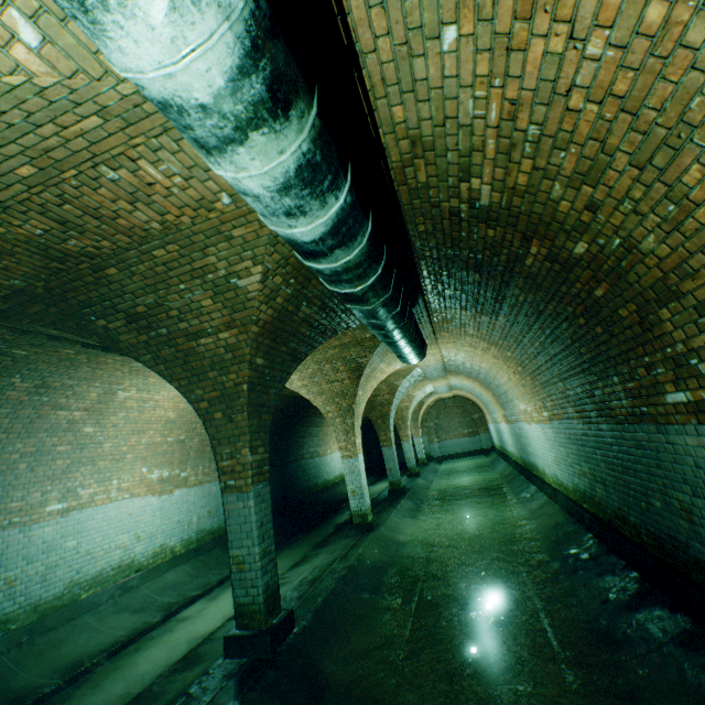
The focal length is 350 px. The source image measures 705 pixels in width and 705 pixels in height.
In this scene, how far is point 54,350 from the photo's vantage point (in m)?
5.22

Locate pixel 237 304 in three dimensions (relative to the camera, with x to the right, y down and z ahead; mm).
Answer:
(-1345, -560, 4117)

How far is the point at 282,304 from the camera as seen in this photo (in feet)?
14.8

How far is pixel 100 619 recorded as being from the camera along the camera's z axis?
6691 millimetres

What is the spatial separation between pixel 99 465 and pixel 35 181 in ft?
23.5

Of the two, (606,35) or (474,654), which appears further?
(474,654)

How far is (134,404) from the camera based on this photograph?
807 cm

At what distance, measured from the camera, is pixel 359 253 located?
2555 mm

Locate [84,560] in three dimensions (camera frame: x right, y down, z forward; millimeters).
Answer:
(-5395, 4176, 7090)

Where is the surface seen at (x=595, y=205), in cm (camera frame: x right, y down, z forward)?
(179, -108, 260)

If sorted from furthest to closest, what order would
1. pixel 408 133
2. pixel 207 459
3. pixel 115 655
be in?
pixel 207 459 → pixel 115 655 → pixel 408 133

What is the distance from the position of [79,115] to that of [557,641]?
20.7 ft

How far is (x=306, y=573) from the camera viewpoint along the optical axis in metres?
6.64

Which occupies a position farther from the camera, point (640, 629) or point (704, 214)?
point (640, 629)

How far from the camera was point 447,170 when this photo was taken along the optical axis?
301 cm

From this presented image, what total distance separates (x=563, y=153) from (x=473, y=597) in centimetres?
610

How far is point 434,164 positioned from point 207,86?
223 cm

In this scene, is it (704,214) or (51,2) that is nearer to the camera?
(51,2)

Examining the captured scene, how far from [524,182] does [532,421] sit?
789cm

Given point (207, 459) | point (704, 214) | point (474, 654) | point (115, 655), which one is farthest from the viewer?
point (207, 459)

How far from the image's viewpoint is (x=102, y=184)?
8.83 ft

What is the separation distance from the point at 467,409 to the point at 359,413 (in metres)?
19.8

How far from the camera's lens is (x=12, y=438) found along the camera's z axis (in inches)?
242
